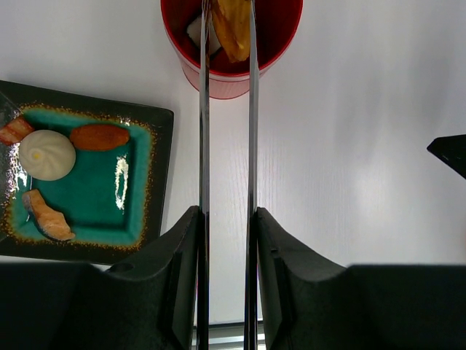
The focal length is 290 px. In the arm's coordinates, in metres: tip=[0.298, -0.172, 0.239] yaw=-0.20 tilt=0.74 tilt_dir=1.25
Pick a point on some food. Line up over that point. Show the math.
Food: pixel (47, 153)
Spot straight below the gripper: (214, 169)
Gap right in the picture ~ -0.187 m
Gap up in the picture ~ 0.021 m
Picture right, in the arm's axes = (cos(yaw), sin(yaw)) = (cos(-0.20), sin(-0.20)) = (0.980, -0.199)
Picture up, in the arm's axes = (-sin(yaw), cos(yaw)) = (0.199, 0.980)
Move = gap right * picture right + gap up * picture up = -0.187 * (0.980, -0.199) + 0.021 * (0.199, 0.980) = (-0.179, 0.058) m
New position = tip + move = (0.298, -0.172) + (-0.179, 0.058) = (0.119, -0.114) m
Length of the move = sqrt((-0.179)**2 + 0.058**2) = 0.188 m
Lined up to begin with (within 0.02 m)? 0.188 >= 0.02, so no
